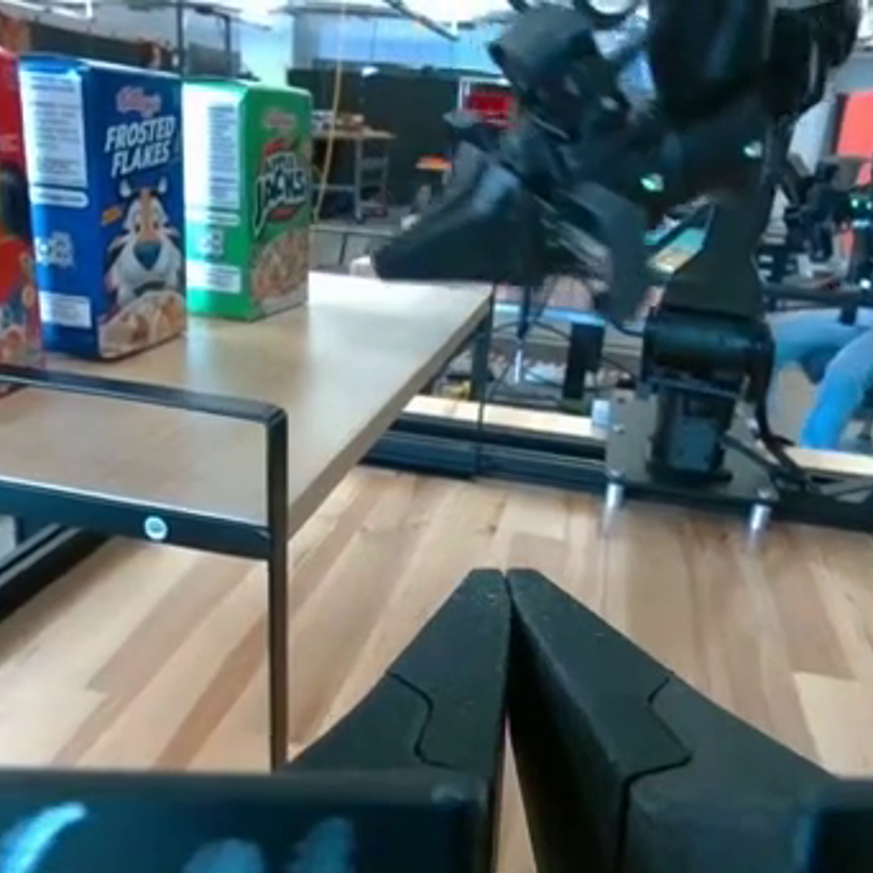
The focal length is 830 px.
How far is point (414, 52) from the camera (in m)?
4.232
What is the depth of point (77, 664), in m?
0.403
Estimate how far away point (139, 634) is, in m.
0.431
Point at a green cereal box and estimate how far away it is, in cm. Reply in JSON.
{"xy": [246, 136], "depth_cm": 42.2}
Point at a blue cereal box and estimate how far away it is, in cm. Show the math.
Position in the image: (100, 105)
Opposite edges: (100, 65), (108, 358)
Size in pixels = sqrt((108 - 100)**2 + (358 - 65)**2) = 293 px
Real size ~ 11.8 cm
Distance from the camera = focal length * real size / size in pixels = 830 * 11.8 / 293 = 33.4 cm
